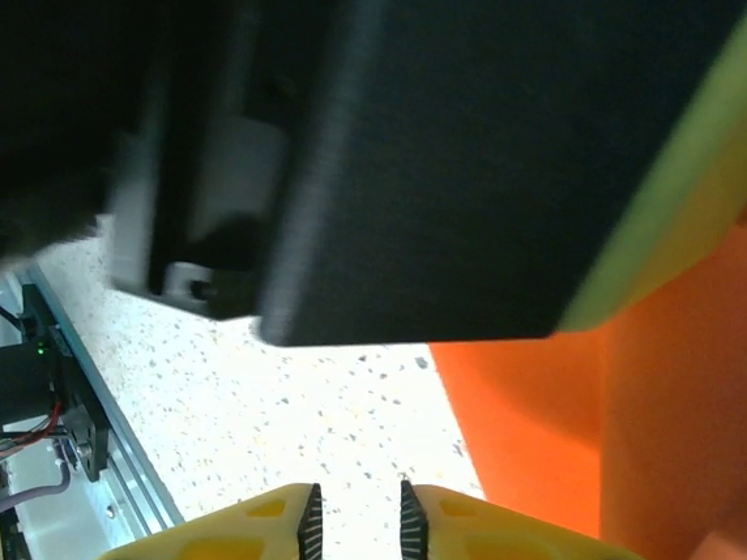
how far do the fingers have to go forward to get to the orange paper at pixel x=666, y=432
0.8cm
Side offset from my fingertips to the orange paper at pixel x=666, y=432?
5.7cm right
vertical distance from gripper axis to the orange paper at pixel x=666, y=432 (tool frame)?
1.1cm up
